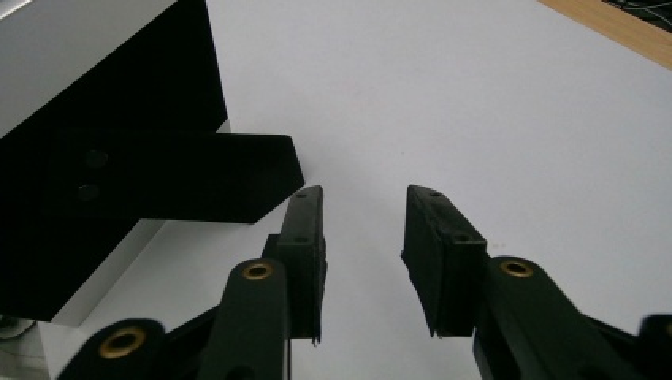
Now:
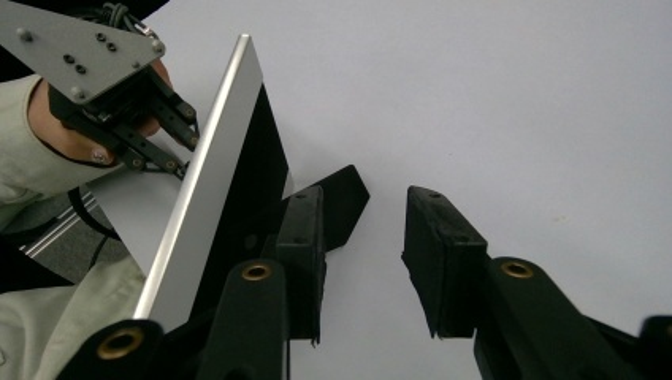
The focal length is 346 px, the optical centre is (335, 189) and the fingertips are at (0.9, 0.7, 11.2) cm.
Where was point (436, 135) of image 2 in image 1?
[395, 130]
